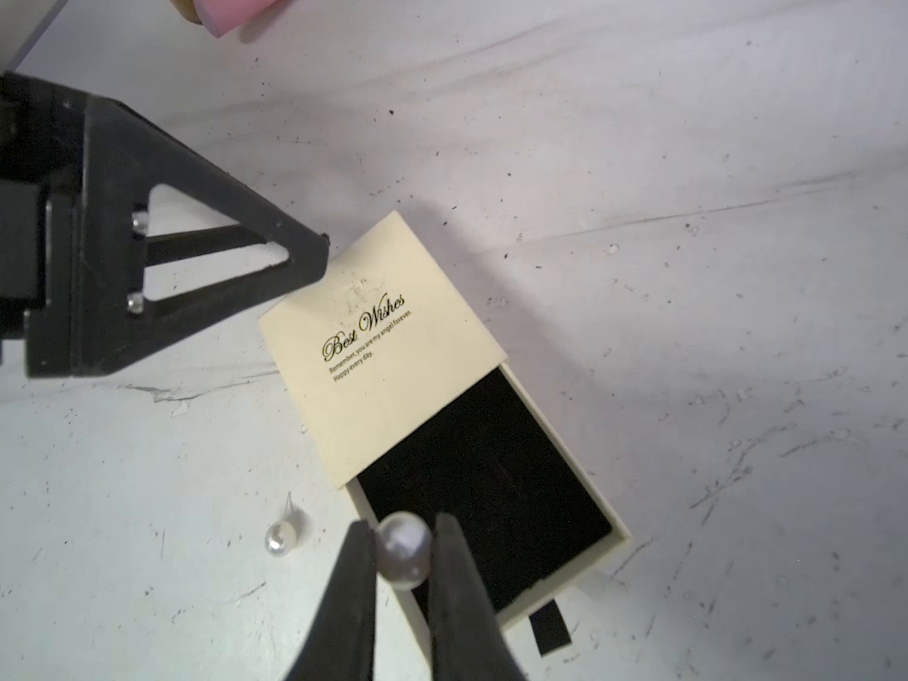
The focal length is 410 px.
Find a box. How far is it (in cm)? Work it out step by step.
Location: (432, 431)
Endpoints: (352, 497), (513, 374)
Size in the image = sqrt((513 - 352)**2 + (497 - 374)**2) = 203 px
True size ~ 7.7 cm
Distance from the camera = focal length * true size / size in the image = 410 * 7.7 / 203 = 15.6 cm
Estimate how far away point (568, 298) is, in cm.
18.6
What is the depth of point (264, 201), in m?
0.133
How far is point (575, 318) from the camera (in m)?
0.182
